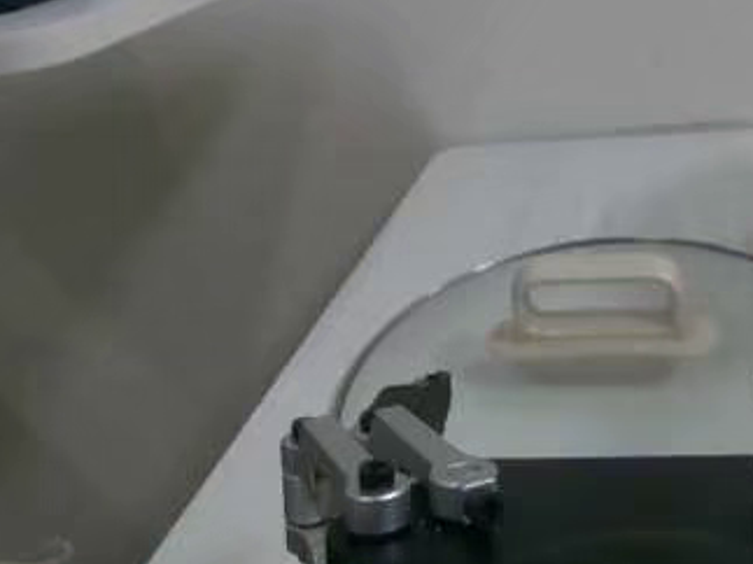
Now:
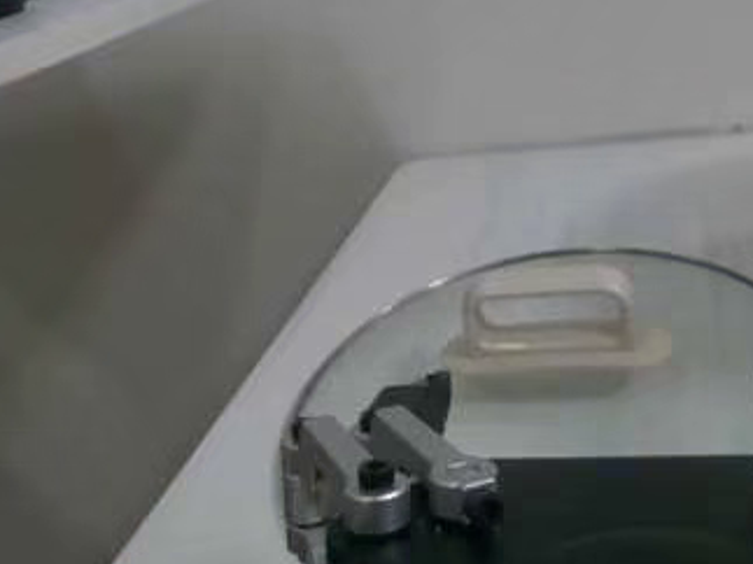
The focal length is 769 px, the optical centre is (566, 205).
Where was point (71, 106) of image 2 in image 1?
[115, 86]
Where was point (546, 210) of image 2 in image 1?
[585, 199]
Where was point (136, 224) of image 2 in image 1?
[175, 205]
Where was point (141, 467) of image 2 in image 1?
[173, 443]
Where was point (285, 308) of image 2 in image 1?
[319, 291]
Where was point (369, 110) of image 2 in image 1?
[407, 96]
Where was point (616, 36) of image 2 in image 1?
[657, 26]
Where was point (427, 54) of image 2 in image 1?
[467, 41]
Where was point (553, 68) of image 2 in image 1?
[592, 58]
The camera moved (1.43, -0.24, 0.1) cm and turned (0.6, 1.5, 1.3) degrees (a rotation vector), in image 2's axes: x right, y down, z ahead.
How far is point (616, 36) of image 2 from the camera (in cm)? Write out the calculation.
In image 1: (657, 26)
Lens distortion: small
With the camera's turn undone = (657, 26) rotated by (-0.6, -1.5, -1.3) degrees = (632, 33)
Disparity in x = 632 - 616 = 16 px
Pixels from centre = 632 - 566 = 66 px
Depth = (focal length · move right - pixels from centre · move ahead) / disparity = (769 · 1.43 - 66 · 0.1) / 16 = (1099.67 - 6.6) / 16 = 1093.07 / 16 = 68.3 cm
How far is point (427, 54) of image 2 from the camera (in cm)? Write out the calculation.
In image 1: (467, 41)
Lens distortion: small
With the camera's turn undone = (467, 41) rotated by (-0.6, -1.5, -1.3) degrees = (443, 51)
Disparity in x = 443 - 427 = 16 px
Pixels from centre = 443 - 566 = -123 px
Depth = (focal length · move right - pixels from centre · move ahead) / disparity = (769 · 1.43 - (-123) · 0.1) / 16 = (1099.67 - (-12.3)) / 16 = 1111.97 / 16 = 69.5 cm
